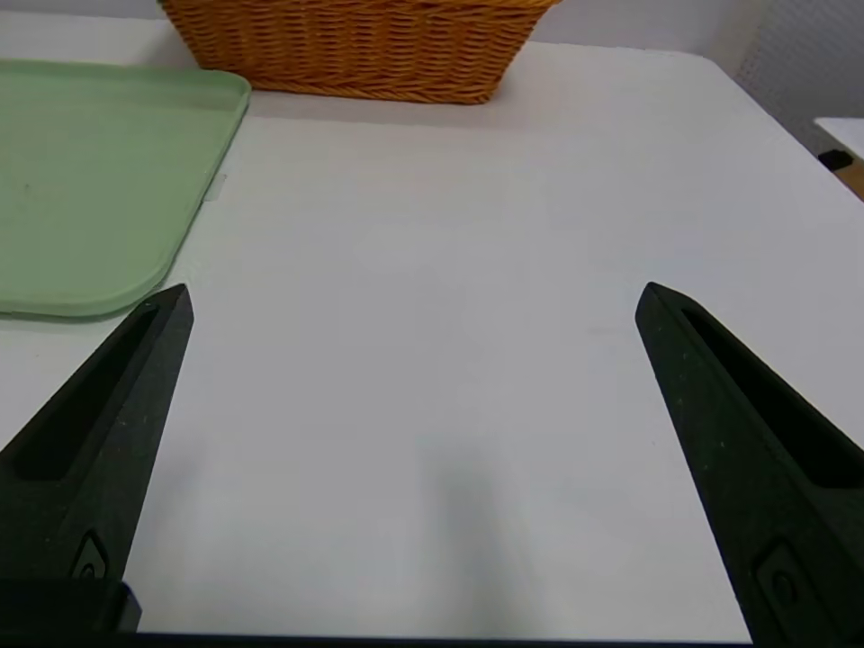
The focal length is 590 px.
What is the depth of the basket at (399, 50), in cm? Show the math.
True span ≈ 23.3 cm
Edges: (192, 52), (516, 52)
Span in the image = 516 - 192 = 324 px
Depth = focal length × true span / span in the image = 590 × 23.3 / 324 = 42.4 cm
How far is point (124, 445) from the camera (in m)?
0.090
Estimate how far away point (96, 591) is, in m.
0.062
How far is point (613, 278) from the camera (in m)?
0.285
